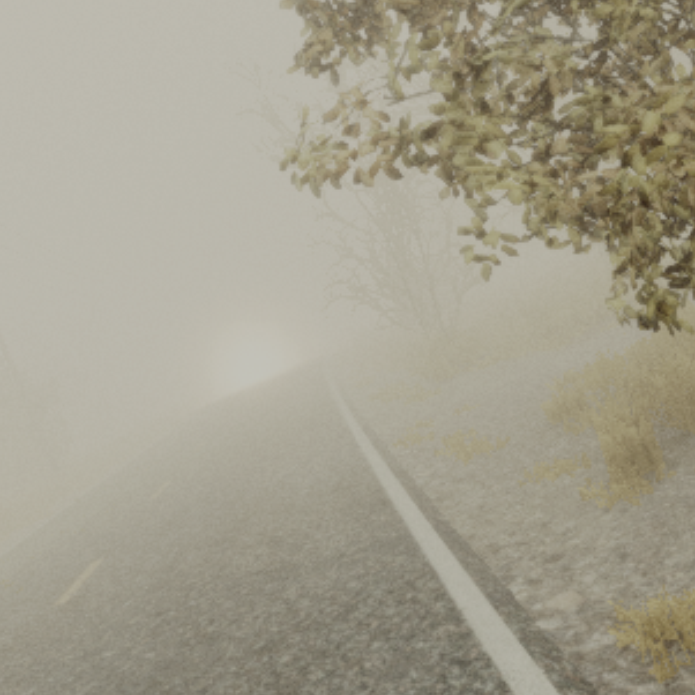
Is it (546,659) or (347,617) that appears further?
(347,617)

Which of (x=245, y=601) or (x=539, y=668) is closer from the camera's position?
(x=539, y=668)

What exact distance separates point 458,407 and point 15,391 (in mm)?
28271

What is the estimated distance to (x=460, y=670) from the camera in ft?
12.6

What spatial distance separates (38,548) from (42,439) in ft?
64.6

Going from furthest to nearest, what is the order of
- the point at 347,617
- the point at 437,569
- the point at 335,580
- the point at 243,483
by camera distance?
the point at 243,483, the point at 335,580, the point at 437,569, the point at 347,617

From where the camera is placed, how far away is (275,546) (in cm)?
707

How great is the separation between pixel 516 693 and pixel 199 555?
189 inches

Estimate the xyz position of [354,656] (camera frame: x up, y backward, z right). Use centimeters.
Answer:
(-164, -432, 1)

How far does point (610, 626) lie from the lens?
4026mm

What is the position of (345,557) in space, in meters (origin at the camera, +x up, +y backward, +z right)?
(-1.58, -6.06, -0.05)

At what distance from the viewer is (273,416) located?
19.1 metres

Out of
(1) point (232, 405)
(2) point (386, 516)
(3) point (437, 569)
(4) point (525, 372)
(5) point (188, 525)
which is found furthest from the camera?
(1) point (232, 405)

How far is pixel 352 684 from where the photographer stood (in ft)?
13.2

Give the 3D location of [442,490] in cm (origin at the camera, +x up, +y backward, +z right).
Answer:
(-131, -747, 87)

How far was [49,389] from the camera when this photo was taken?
3433 cm

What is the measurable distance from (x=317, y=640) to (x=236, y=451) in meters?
10.4

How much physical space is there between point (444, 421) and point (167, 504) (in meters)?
4.42

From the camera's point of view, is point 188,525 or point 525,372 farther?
point 525,372

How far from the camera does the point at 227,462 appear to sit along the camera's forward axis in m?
13.7

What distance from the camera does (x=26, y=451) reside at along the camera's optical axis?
31.5 meters

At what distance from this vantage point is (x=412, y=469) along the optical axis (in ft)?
28.8

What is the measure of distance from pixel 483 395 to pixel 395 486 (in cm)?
431
